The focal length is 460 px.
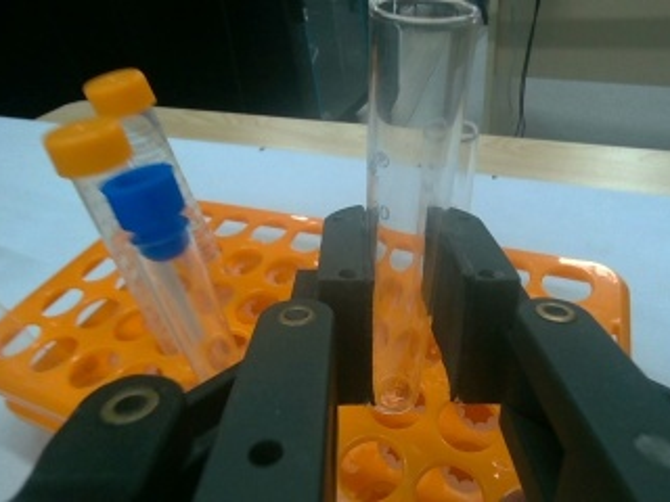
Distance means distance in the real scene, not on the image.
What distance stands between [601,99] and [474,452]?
1534 millimetres

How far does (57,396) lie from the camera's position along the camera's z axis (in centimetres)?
16.8

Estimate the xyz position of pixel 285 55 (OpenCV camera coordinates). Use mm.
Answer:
(-151, -612, 1430)

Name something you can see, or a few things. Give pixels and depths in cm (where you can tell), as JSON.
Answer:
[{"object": "clear uncapped tube", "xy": [415, 157]}, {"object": "orange rack", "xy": [562, 287]}, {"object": "blue cap", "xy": [147, 206], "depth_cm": 10.5}]

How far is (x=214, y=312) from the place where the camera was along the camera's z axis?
12.8 cm

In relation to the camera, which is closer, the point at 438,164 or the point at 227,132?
the point at 438,164

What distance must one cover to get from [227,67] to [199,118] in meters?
0.889

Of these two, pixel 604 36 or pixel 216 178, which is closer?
pixel 216 178

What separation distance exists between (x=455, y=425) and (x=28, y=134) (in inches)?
22.10

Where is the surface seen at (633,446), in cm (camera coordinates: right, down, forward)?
(3.1, 2.0, 4.5)

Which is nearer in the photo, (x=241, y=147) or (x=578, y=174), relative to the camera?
(x=578, y=174)

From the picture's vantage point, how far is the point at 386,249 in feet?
0.243

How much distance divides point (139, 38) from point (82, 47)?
140 millimetres

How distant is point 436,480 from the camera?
4.91 inches

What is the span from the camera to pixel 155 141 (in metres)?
0.179

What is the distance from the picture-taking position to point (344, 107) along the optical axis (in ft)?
5.923

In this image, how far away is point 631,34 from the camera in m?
1.149

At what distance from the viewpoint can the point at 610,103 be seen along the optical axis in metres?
1.339
